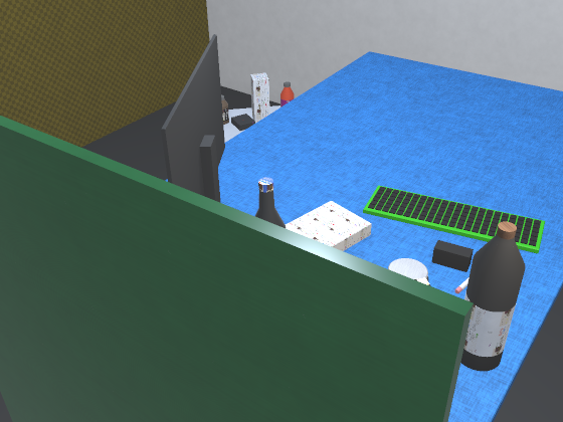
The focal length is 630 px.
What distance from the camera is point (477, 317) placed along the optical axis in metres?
1.151

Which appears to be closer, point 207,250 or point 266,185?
point 207,250

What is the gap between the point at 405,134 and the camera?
202.6cm

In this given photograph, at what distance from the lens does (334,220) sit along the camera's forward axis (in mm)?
1575

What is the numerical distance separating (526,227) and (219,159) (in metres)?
0.791

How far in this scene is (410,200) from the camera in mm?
1683

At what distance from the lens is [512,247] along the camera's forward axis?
1.080m

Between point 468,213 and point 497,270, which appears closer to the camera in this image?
point 497,270

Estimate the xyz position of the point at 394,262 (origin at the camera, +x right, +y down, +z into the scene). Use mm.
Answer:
(236, 108, 1315)

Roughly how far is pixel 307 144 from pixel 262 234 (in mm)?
1340

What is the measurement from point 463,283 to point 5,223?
956mm

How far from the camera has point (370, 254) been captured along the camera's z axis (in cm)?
151.6

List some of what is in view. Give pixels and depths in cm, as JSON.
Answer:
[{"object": "box", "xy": [451, 255], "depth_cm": 145.1}, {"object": "bottle", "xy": [493, 298], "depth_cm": 111.2}, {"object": "keyboard", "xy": [452, 217], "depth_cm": 161.0}]

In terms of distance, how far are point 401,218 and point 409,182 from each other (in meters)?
0.202

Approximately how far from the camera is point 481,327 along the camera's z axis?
1.156 m

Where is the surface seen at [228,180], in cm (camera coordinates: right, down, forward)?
(-15.3, -8.9, 181.0)

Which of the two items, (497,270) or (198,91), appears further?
(198,91)

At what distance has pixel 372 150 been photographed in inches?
76.47
